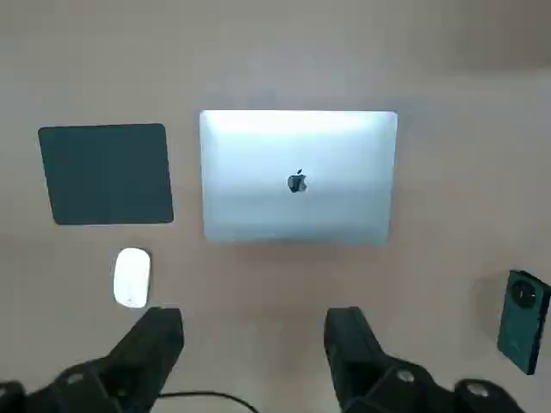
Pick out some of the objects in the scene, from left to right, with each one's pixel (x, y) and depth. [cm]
dark mouse pad: [117, 174]; 55.0 cm
white computer mouse: [132, 265]; 55.7 cm
silver laptop: [267, 175]; 53.5 cm
dark green smartphone: [527, 298]; 54.1 cm

